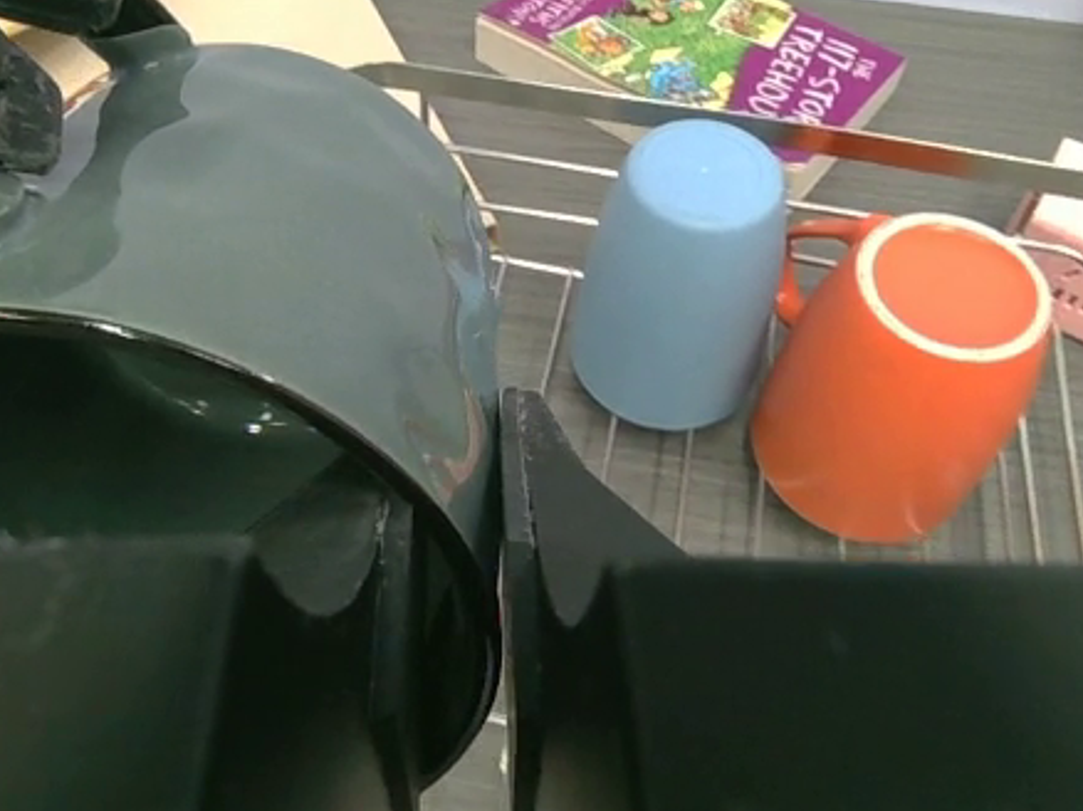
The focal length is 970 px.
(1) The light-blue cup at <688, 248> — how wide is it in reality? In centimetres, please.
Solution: Approximately 6.5 cm.
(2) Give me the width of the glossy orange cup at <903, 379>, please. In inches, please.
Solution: Best guess: 3.0 in.
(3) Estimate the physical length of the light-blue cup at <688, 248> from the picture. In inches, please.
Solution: Around 4.8 in long.
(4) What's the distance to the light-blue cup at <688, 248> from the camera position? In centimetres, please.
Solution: Close to 31.0 cm.
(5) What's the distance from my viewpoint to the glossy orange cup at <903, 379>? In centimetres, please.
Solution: Depth: 28.8 cm.
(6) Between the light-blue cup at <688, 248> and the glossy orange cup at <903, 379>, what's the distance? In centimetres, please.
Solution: The distance is about 7.6 cm.
